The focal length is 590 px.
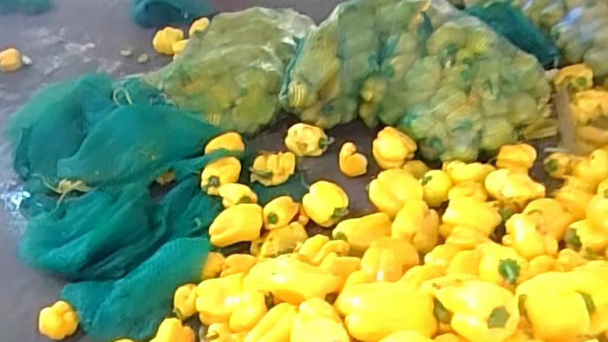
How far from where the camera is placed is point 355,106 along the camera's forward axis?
1.551 m

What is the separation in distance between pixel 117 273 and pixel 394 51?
79.8 cm

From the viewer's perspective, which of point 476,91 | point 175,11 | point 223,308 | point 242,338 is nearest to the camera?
point 242,338

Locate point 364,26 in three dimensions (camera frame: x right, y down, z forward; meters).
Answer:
(0.151, -0.363, 1.495)

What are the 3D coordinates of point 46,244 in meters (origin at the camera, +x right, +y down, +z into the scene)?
(-0.541, 0.154, 1.234)

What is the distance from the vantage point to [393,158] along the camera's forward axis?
141.1 centimetres

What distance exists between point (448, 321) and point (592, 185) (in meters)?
0.632

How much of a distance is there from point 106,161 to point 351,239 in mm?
691

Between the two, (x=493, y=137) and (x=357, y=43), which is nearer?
(x=493, y=137)

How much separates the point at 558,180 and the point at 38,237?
115.7 centimetres

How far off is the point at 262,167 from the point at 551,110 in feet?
2.598

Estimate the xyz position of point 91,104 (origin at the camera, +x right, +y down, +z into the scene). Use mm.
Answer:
(-571, -179, 1586)

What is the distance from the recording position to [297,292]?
2.888 ft

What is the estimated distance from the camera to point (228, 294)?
39.25 inches

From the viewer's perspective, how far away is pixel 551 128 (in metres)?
1.568

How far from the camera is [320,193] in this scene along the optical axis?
1311 millimetres

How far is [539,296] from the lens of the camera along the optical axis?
791 mm

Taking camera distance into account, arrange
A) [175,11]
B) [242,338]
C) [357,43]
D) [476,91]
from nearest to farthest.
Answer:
1. [242,338]
2. [476,91]
3. [357,43]
4. [175,11]

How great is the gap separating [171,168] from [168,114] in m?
0.160

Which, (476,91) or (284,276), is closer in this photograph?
(284,276)

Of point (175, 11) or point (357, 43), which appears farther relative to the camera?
point (175, 11)

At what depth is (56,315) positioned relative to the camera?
1040 mm

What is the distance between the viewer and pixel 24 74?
88.65 inches
